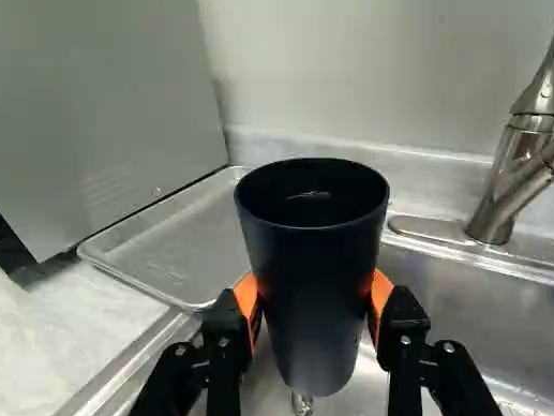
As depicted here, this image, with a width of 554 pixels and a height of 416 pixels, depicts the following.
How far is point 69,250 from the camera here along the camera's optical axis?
1.163ft

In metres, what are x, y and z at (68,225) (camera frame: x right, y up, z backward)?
(-0.254, -0.024, -0.349)

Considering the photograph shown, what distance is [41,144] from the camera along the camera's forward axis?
31.5 cm

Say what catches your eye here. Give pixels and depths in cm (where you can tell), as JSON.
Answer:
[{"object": "shiny metal utensil", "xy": [305, 414], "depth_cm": 34.3}, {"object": "dark cup", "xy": [314, 285]}]

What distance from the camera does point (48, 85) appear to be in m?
0.311

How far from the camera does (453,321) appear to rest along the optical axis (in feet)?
1.100

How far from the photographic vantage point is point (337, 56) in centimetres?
42.9

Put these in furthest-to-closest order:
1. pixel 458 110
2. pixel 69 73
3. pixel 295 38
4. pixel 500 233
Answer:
pixel 295 38 > pixel 458 110 > pixel 69 73 > pixel 500 233

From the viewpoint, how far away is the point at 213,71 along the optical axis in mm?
568

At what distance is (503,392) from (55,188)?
0.654m

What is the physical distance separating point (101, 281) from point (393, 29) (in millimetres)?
518

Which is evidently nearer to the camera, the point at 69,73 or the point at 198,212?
the point at 69,73

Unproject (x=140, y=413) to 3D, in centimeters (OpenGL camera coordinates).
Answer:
(-5.0, -7.6, -9.5)

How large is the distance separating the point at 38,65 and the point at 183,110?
0.180m

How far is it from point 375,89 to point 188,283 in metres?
0.402

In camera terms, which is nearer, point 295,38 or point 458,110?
point 458,110

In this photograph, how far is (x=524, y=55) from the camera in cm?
30.2

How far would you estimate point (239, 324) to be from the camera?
128 millimetres
